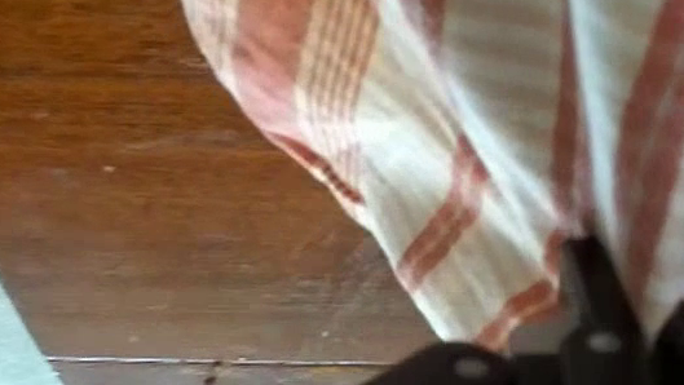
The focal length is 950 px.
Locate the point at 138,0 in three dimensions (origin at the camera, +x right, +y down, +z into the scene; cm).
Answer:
(-6.6, -6.3, 31.9)

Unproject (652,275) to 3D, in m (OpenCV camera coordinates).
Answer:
(0.050, 0.013, 0.148)

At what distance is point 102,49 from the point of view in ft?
1.110

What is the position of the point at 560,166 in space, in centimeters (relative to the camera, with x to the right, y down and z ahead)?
(3.8, -0.5, 16.3)

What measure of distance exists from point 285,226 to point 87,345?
0.153 metres

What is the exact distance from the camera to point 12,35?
33.7 cm

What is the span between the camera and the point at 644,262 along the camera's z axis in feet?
0.486

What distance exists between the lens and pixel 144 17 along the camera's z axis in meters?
0.325

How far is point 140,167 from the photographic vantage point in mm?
386

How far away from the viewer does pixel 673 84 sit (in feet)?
0.470

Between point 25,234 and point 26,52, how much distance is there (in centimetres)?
11.1

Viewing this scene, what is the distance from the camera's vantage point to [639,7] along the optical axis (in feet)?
0.470

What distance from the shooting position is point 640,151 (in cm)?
14.7

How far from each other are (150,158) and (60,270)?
9.9 centimetres

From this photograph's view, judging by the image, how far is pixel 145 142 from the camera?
0.373 metres
